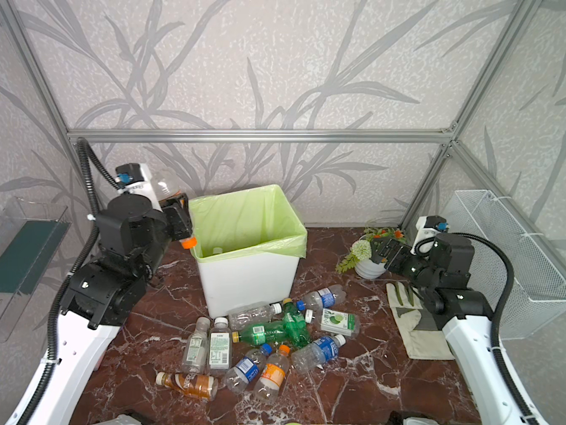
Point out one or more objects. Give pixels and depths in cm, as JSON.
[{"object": "clear bottle white cap", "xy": [245, 315], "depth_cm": 93.3}, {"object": "green plastic soda bottle", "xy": [258, 333], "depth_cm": 88.9}, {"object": "aluminium frame crossbar", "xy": [420, 135], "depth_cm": 97.6}]
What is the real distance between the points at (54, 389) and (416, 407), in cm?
84.6
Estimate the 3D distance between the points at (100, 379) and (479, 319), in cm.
89.6
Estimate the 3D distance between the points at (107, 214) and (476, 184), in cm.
97.0
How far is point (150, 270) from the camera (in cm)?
45.5
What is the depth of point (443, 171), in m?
1.049
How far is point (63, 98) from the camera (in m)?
0.892
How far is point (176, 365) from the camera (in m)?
0.885
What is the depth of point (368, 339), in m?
0.940
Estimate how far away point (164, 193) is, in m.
0.560
